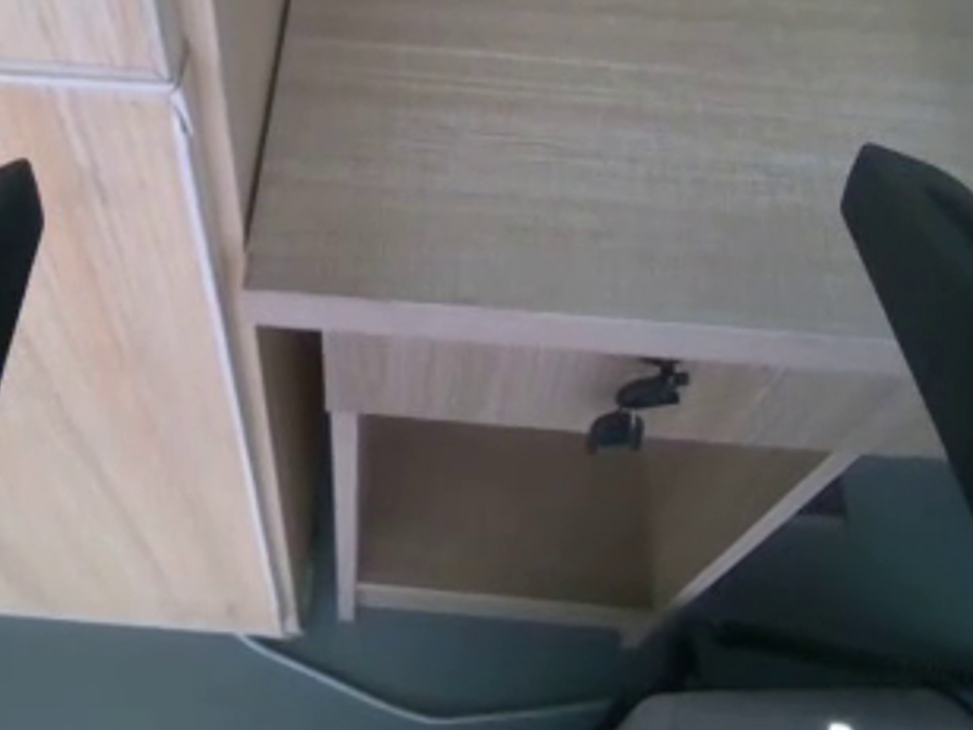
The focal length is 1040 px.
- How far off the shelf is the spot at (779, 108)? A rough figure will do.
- 0 cm
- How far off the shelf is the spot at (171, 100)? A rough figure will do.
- 11 cm
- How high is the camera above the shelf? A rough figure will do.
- 35 cm
